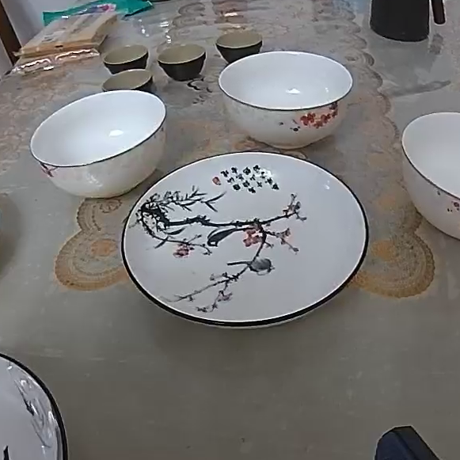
**Question:** If the large white bowl at [81, 133] were shoved to the right across the picture, would it head toward the edge or the middle?
**Answer:** the middle

**Question:** Suppose someone pokes the large white bowl at [81, 133] so it slides right in the picture; does it go away from the centre or toward the centre of the frame?
**Answer:** toward the centre

